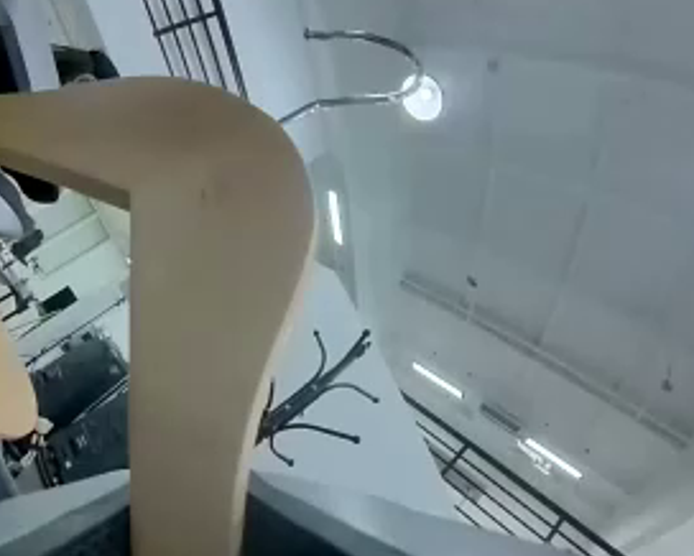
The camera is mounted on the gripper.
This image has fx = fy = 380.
Question: What distance separates pixel [544, 118] from the camera in metres? Answer in a sentence.
Answer: In camera coordinates, pixel [544, 118] has a depth of 4.4 metres.

Question: How far does the camera sit from pixel [549, 164] in metres? Answer in a sentence.
Answer: As far as I can tell, pixel [549, 164] is 4.7 metres from the camera.

Question: Can you tell how much farther the camera is from pixel [514, 184] than from pixel [549, 105] in metres? Answer in a sentence.
Answer: The additional distance from the camera to pixel [514, 184], beyond pixel [549, 105], is 0.9 metres.

Question: What's the camera depth reading for pixel [121, 42] in metres? Answer in a sentence.
Answer: The image puts pixel [121, 42] at a depth of 2.9 metres.

Question: How much deeper does pixel [361, 235] sit in the image than pixel [557, 263] in metres? Answer in a sentence.
Answer: The front-to-back separation from pixel [557, 263] back to pixel [361, 235] is 1.8 metres.

